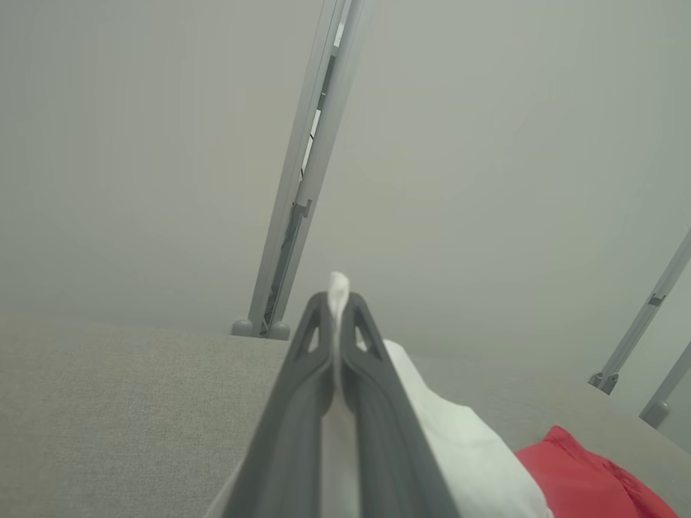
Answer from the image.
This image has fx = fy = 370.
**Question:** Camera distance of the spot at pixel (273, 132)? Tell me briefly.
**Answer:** 61.0 centimetres.

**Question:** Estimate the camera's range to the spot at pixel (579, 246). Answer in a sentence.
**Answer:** That's 87.3 centimetres.

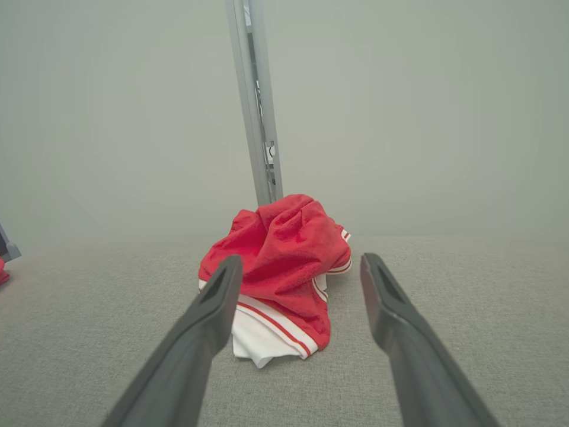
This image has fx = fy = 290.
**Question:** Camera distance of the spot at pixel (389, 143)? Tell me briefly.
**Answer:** 68.2 centimetres.

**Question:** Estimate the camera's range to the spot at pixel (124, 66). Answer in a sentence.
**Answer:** That's 74.4 centimetres.

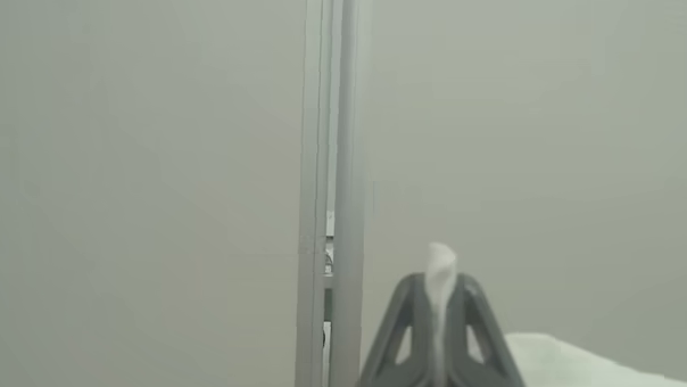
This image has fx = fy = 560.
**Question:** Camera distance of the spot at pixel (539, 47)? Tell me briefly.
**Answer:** 73.2 centimetres.

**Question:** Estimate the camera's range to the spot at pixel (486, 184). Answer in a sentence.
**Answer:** That's 71.6 centimetres.

